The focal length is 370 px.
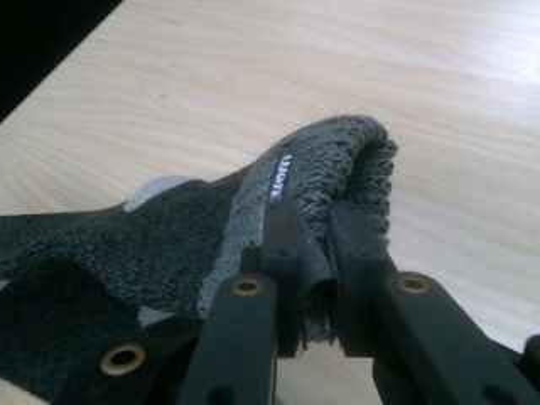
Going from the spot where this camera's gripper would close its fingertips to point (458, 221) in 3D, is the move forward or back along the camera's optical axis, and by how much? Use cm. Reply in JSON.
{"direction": "forward", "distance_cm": 8.8}

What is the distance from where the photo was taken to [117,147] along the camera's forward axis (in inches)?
12.62

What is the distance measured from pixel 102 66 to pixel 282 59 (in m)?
0.212

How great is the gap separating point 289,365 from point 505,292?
0.376 ft

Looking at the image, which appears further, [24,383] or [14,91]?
[14,91]

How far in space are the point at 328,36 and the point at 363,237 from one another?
0.257 meters

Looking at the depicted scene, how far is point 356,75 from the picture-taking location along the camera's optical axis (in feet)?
0.882

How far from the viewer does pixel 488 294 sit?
179 millimetres

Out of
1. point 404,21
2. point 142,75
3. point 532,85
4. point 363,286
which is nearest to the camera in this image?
point 363,286

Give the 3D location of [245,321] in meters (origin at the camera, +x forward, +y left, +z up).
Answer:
(0.061, 0.004, -0.020)

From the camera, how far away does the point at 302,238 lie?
0.091 metres

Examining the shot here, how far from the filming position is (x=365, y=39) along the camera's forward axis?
0.923 feet

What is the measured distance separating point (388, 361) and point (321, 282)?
23 millimetres

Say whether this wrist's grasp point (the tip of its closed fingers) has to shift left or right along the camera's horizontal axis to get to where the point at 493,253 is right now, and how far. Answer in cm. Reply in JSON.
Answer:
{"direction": "right", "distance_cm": 10.5}

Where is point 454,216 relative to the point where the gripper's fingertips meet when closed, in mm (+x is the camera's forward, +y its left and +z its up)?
(89, -92, -2)

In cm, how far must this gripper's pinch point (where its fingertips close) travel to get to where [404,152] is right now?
14.3

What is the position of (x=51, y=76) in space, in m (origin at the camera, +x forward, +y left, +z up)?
(0.421, 0.250, 0.144)

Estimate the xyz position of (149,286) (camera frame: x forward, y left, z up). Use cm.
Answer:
(19.6, 6.4, -4.4)

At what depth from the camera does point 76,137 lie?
347mm

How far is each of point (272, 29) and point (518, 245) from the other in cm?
25.6

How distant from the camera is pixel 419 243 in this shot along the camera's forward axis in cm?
20.2

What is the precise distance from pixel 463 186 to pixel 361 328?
16.2 cm

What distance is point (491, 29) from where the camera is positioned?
24.6 centimetres

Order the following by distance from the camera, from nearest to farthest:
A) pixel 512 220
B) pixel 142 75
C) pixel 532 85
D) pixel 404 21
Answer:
pixel 512 220 → pixel 532 85 → pixel 404 21 → pixel 142 75

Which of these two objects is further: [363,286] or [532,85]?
[532,85]

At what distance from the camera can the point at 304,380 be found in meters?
0.188

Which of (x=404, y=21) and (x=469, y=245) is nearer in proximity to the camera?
(x=469, y=245)
